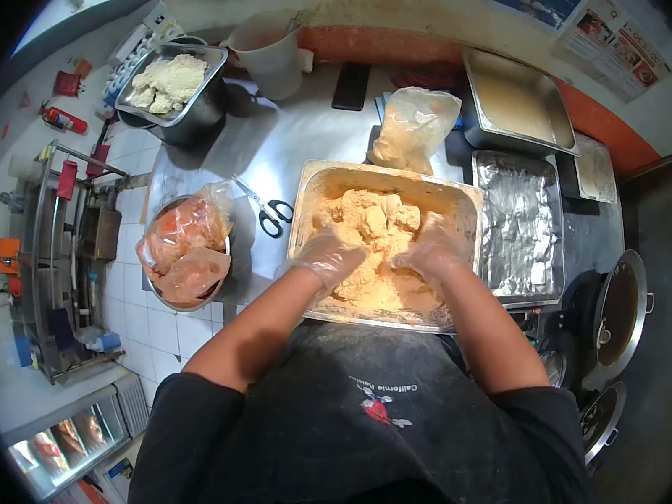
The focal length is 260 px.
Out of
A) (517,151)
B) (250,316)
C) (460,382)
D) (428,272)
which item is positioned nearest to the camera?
(460,382)

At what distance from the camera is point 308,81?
58.1 centimetres

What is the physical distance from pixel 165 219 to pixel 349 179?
0.40 meters

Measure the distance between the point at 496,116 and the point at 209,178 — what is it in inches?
29.49

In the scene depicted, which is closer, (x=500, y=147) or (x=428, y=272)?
(x=428, y=272)

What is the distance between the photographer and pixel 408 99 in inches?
17.25

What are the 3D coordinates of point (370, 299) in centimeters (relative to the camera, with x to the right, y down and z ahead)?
(6.6, 9.1, 48.9)

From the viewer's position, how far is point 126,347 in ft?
4.95

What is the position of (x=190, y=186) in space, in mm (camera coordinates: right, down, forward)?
(-388, -172, 590)

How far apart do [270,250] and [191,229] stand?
0.602ft

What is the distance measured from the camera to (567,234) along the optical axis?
27.87 inches

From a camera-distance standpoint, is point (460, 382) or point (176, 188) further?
point (176, 188)

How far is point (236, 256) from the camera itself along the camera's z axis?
1.877 ft

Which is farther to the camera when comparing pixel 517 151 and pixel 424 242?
pixel 517 151

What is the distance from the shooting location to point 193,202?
1.547ft

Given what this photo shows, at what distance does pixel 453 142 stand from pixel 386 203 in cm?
29.0

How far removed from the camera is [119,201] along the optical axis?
1.61 meters

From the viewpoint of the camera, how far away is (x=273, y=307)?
31.7cm

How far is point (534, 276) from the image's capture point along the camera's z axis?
1.676 ft

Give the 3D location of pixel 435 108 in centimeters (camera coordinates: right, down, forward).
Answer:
(18.6, -27.7, 41.1)

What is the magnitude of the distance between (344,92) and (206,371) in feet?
2.18

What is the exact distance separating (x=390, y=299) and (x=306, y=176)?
0.941 feet

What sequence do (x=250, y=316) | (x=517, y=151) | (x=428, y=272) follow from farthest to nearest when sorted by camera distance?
(x=517, y=151) → (x=428, y=272) → (x=250, y=316)
